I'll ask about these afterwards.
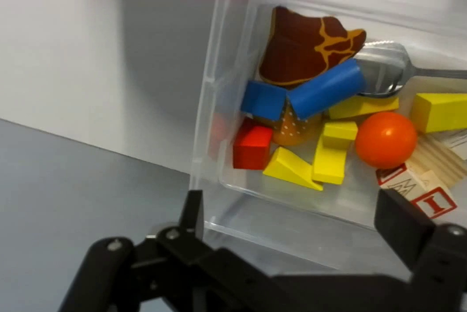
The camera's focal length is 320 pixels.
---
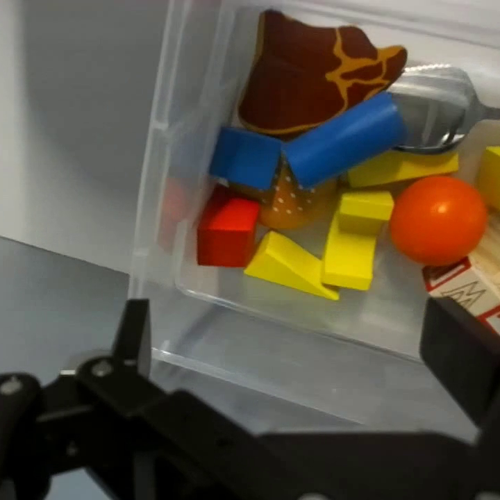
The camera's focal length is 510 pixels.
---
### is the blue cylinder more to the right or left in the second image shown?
right

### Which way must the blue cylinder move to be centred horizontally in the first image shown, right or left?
left

